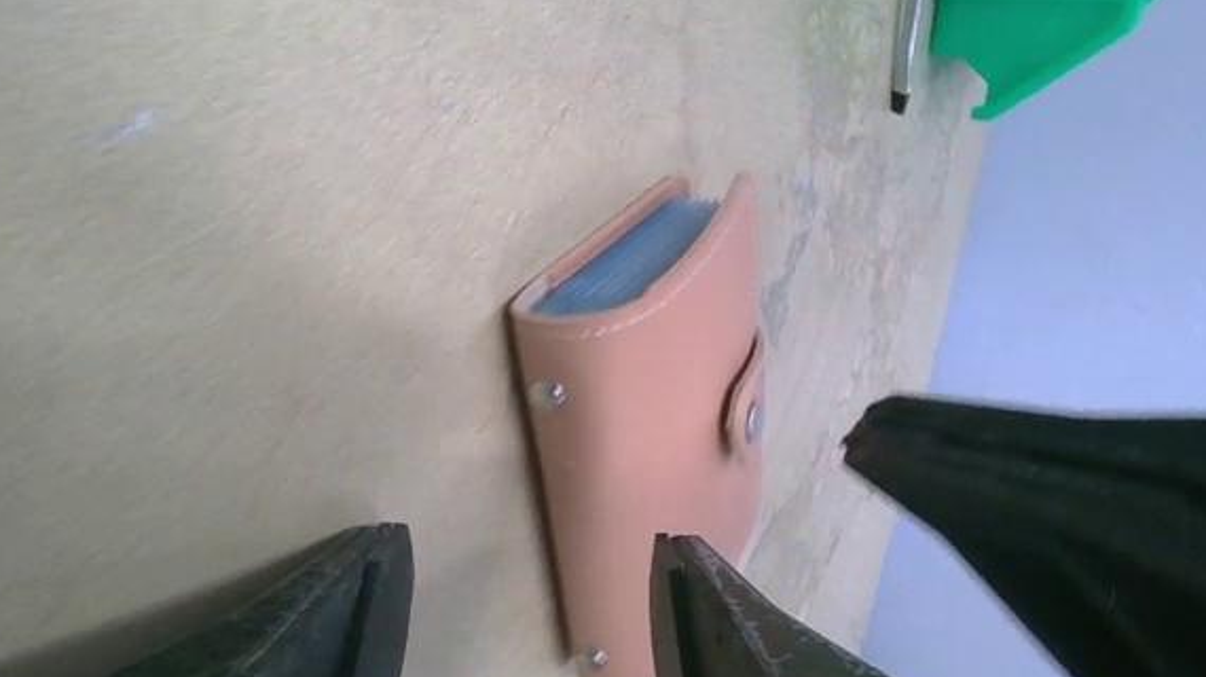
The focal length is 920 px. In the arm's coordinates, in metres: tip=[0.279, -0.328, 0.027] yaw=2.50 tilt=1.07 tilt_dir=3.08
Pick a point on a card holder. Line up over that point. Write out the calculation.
Card holder: pixel (644, 458)
Where the gripper would land: (415, 511)
Gap right in the picture: about 0.044 m
Gap up in the picture: about -0.001 m
Picture right, in the arm's axes = (cos(yaw), sin(yaw)) = (cos(2.50), sin(2.50)) = (-0.801, 0.598)
Picture up, in the arm's axes = (-sin(yaw), cos(yaw)) = (-0.598, -0.801)
Move = gap right * picture right + gap up * picture up = 0.044 * (-0.801, 0.598) + (-0.001) * (-0.598, -0.801) = (-0.035, 0.027) m
Target = tip + move = (0.279, -0.328) + (-0.035, 0.027) = (0.244, -0.301) m
Length of the move = sqrt((-0.035)^2 + 0.027^2) = 0.044 m
Lined up to begin with (within 0.02 m)? 0.044 >= 0.02, so no
